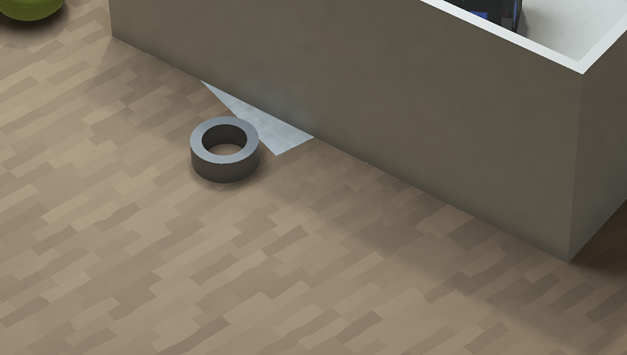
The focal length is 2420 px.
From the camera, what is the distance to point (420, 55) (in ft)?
5.213

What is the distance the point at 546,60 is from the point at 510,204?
141 millimetres

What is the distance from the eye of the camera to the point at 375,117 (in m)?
1.657

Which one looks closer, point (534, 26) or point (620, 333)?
point (620, 333)

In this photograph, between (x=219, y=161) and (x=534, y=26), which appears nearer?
(x=219, y=161)

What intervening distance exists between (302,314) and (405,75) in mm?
173

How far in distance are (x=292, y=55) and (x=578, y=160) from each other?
23.1cm

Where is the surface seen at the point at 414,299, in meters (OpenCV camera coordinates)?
(0.067, 0.081, 1.600)

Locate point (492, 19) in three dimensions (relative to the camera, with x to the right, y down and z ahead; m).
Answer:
(0.129, -0.113, 1.734)

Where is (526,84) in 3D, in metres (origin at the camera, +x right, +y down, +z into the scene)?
(0.136, -0.059, 1.541)

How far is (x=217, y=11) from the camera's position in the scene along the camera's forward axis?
5.571ft

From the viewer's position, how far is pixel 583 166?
1570 millimetres

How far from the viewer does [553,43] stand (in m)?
1.777

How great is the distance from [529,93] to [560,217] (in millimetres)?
99

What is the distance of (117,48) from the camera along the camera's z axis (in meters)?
1.787

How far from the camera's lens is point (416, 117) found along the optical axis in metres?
1.630

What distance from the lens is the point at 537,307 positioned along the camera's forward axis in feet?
5.228

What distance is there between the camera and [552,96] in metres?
1.532

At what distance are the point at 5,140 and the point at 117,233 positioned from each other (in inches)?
5.01

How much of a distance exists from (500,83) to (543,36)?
236mm
